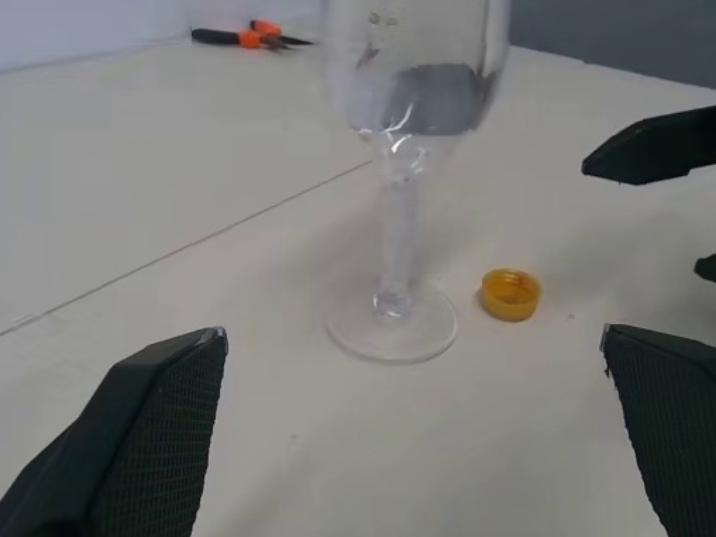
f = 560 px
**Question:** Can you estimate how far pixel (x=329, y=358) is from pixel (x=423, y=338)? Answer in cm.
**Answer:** 4.7 cm

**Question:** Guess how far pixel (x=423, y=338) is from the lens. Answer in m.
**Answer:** 0.265 m

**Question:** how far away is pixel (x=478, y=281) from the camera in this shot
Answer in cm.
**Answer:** 30.7 cm

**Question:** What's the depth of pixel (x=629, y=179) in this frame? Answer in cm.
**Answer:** 24.4 cm

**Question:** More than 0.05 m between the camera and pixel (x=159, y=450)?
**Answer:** yes

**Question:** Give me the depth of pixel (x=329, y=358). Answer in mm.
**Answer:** 252 mm

